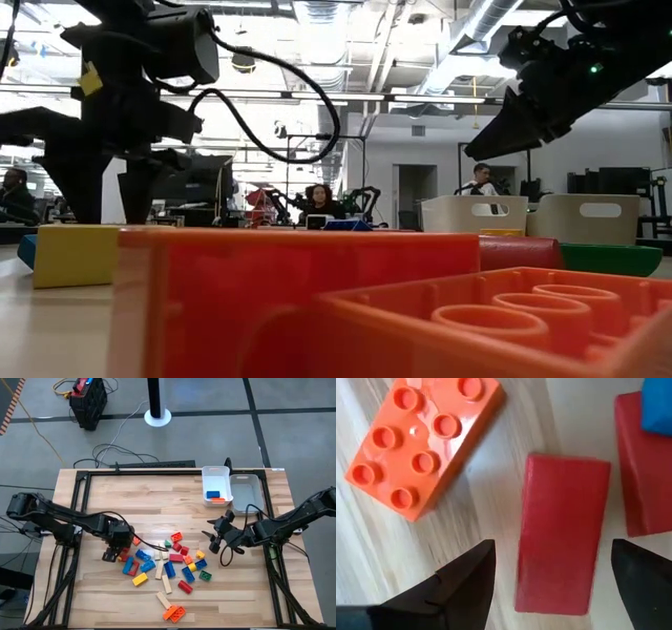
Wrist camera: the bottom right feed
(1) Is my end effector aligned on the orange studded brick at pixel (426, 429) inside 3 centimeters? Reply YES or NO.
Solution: NO
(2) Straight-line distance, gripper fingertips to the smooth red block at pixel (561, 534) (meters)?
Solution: 0.018 meters away.
